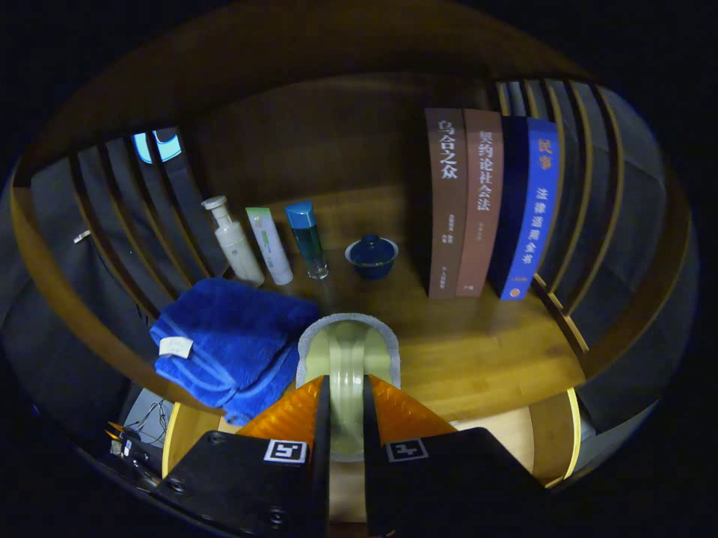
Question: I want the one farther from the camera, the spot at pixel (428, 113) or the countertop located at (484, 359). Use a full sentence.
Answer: Comparing how far the spot at pixel (428, 113) and the countertop located at (484, 359) are from the camera, the farther is the countertop located at (484, 359).

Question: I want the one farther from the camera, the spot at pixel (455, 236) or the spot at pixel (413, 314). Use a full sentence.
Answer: Comparing how far the spot at pixel (455, 236) and the spot at pixel (413, 314) are from the camera, the farther is the spot at pixel (413, 314).

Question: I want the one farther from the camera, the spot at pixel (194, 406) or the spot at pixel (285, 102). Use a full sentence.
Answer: Comparing how far the spot at pixel (194, 406) and the spot at pixel (285, 102) are from the camera, the farther is the spot at pixel (285, 102).

